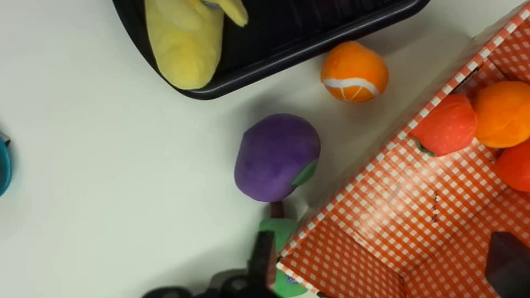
Operator: how wide would u say the small orange at column 353, row 70 is
No need to be exact.
Robot: 5 centimetres wide.
Operator: From where this photo was taken, how far away is the small orange at column 353, row 70? No need to be exact.
Robot: I'd estimate 31 centimetres.
Operator: what depth is the box at column 386, row 248 at
No need to be exact.
Robot: 42 centimetres.
